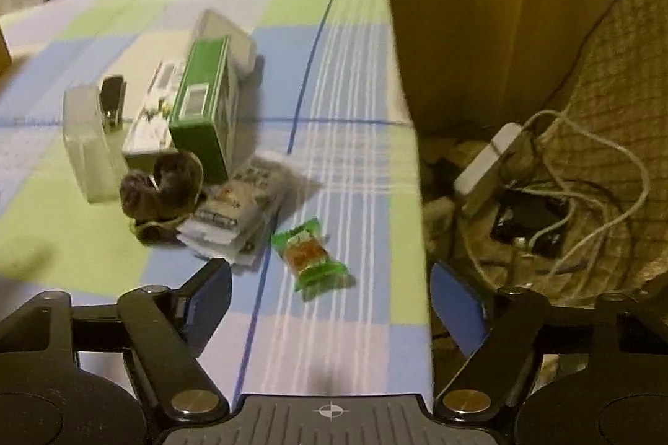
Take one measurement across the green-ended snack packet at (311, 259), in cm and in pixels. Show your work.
Real span ~ 4.0 cm
Edge pixels: (294, 227), (327, 289)
Apparent span = sqrt((327 - 294)**2 + (289 - 227)**2) = 70 px
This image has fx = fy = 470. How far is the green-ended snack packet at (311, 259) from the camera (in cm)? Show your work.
Distance from the camera = focal length * real span / apparent span = 470 * 4.0 / 70 = 26.9 cm
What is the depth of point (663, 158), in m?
0.52
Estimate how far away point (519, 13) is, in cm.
77.2
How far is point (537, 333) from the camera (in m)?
0.07
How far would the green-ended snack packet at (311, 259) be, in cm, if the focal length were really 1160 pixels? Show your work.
Distance from the camera = focal length * real span / apparent span = 1160 * 4.0 / 70 = 66.3 cm
